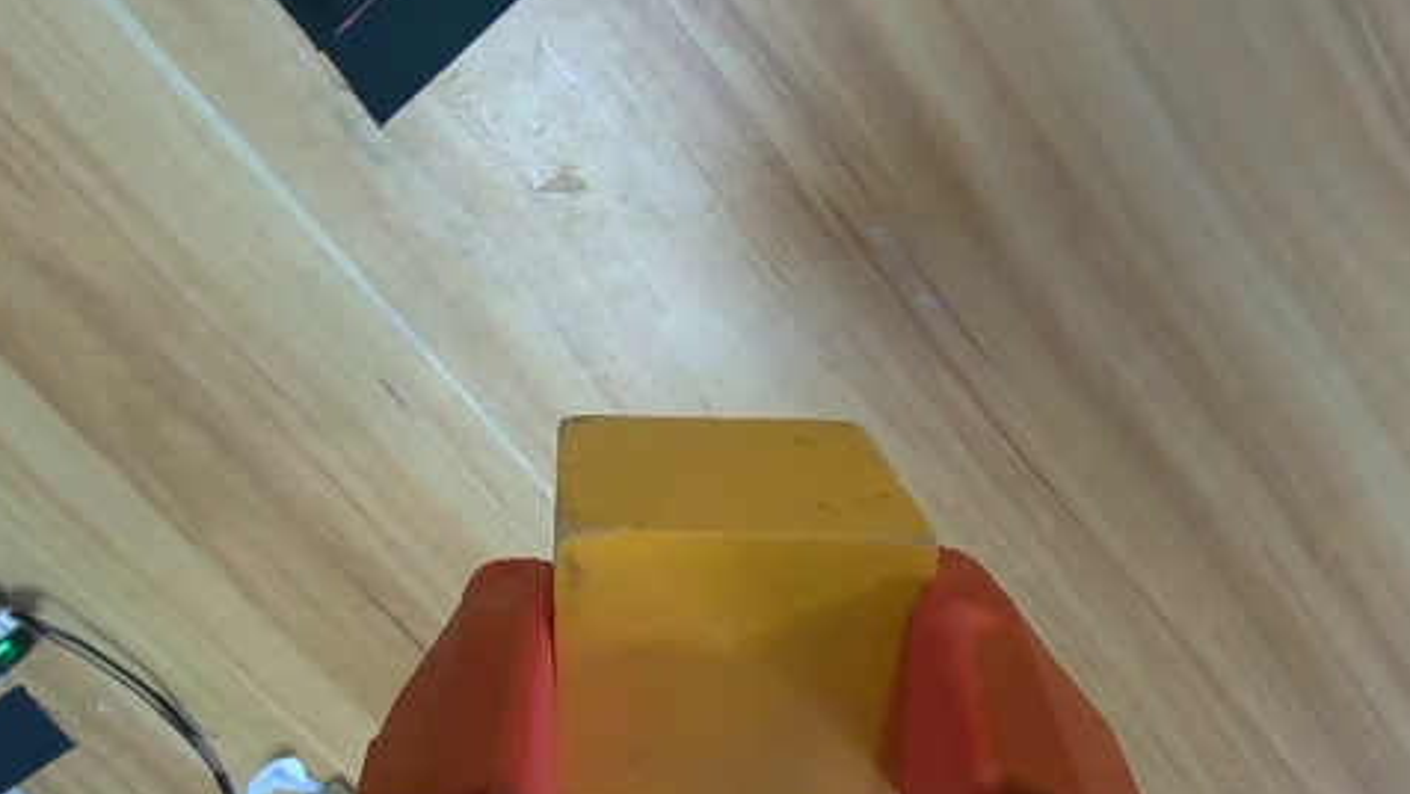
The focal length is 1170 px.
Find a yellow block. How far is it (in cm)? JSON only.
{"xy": [744, 558], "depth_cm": 12.5}
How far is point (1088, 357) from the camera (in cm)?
26.1
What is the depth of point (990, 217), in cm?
25.0
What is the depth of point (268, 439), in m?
0.29
